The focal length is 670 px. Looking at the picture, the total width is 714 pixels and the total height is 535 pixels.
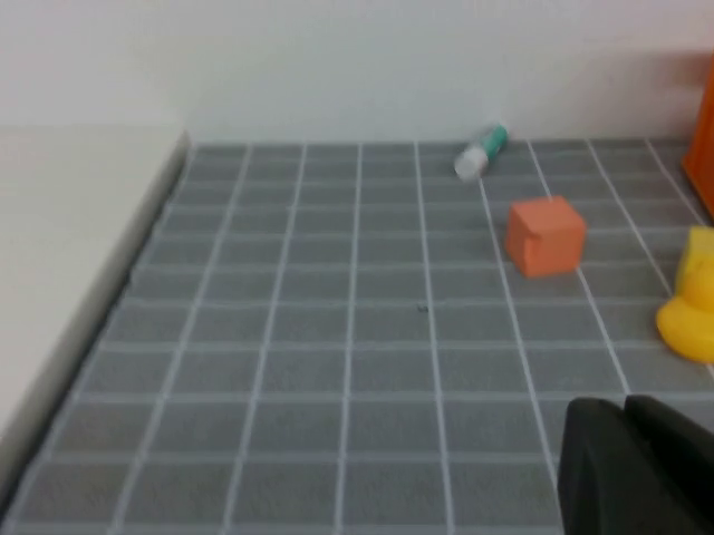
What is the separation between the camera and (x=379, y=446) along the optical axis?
342 mm

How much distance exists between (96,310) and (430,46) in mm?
351

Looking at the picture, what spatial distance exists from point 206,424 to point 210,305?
103 mm

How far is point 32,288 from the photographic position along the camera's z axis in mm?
447

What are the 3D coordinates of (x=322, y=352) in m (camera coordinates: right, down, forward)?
(-0.018, 0.046, 0.402)

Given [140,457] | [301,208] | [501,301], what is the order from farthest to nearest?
[301,208] > [501,301] > [140,457]

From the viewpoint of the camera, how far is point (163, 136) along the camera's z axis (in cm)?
63.8

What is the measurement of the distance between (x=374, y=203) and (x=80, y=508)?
31.7cm

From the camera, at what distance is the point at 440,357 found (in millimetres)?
394

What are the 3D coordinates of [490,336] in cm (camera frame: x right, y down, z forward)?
(8.3, 3.6, 40.8)

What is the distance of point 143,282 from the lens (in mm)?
468

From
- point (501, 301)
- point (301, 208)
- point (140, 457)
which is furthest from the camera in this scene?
point (301, 208)

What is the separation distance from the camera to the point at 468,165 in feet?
1.85

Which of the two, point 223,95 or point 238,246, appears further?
point 223,95

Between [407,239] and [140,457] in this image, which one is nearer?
[140,457]

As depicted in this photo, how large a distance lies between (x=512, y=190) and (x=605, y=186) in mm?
75

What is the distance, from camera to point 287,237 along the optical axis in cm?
50.8

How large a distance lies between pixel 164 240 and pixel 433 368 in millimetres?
241

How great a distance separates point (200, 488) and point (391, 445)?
0.314 feet

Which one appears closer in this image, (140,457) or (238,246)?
(140,457)

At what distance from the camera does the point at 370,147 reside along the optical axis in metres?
0.63

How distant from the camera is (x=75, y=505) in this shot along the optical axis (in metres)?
0.32

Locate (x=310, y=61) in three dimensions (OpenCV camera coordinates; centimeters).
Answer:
(-3.7, -19.0, 59.7)
